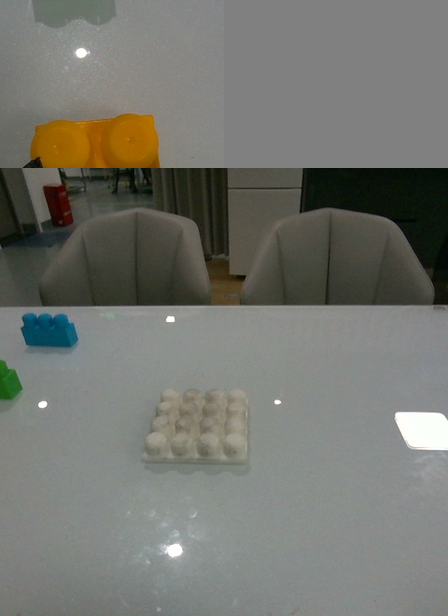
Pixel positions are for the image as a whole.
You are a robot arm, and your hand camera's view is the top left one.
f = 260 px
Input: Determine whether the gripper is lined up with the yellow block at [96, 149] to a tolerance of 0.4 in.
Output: No
